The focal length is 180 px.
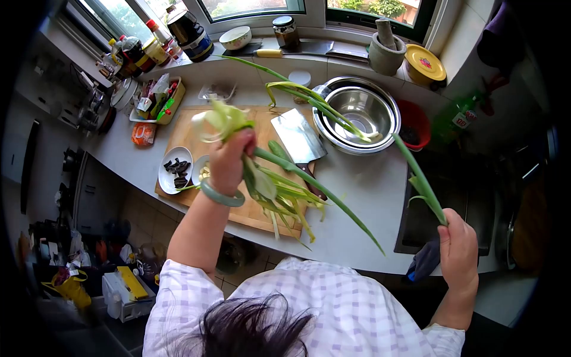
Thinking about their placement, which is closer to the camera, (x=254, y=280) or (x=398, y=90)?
(x=254, y=280)

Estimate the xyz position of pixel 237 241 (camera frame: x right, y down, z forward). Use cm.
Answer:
(-28.7, 47.1, 115.0)

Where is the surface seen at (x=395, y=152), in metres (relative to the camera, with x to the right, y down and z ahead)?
(0.356, -0.058, 0.482)

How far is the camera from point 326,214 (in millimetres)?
486

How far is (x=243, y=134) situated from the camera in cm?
22.3

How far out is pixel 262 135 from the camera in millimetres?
585

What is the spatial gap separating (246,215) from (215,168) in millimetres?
324

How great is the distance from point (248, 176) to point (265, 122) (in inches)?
13.85

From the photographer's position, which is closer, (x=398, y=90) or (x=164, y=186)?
(x=398, y=90)

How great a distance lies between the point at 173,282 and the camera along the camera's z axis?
0.644ft

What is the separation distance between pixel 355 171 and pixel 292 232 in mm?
253

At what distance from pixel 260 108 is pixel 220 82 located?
0.300 m

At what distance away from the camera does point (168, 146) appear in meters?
0.650

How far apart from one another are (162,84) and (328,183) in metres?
0.799

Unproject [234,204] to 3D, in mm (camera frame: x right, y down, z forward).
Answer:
(-69, 50, 269)

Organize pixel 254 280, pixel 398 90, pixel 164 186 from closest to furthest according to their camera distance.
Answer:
pixel 254 280
pixel 398 90
pixel 164 186

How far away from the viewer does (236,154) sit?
222 mm

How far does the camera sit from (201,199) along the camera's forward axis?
25.0 cm

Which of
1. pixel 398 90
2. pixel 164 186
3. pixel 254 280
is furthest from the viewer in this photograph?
pixel 164 186

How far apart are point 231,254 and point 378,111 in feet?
3.749

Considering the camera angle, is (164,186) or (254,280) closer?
(254,280)

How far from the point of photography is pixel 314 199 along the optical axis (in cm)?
34.7

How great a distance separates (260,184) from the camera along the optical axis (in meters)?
0.265
